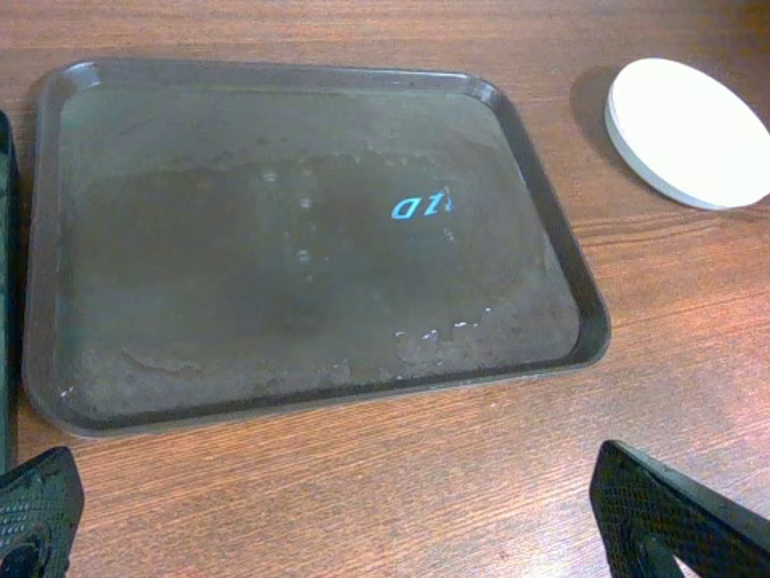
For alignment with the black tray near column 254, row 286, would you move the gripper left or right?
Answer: left
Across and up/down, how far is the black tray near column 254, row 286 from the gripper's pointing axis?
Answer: left 5.9 cm, down 8.6 cm
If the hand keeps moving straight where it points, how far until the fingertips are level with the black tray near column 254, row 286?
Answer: 25.7 cm
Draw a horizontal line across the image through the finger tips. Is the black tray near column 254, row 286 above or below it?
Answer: above
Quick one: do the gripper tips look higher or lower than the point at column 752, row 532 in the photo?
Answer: higher
